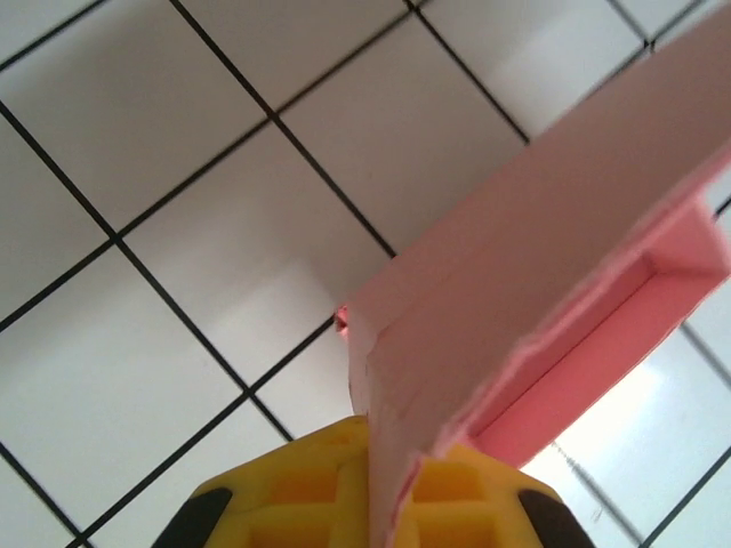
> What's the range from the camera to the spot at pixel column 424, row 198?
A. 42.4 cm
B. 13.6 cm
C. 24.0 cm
C. 24.0 cm
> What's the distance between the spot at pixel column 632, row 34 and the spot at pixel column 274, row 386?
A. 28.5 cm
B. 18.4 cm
A. 28.5 cm
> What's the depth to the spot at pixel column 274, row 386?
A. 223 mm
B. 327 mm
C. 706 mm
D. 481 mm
A. 223 mm
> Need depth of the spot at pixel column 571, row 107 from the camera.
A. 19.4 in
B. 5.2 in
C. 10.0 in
C. 10.0 in
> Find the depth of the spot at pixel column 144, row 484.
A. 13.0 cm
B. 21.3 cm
B. 21.3 cm
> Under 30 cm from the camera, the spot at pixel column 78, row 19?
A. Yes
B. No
A. Yes
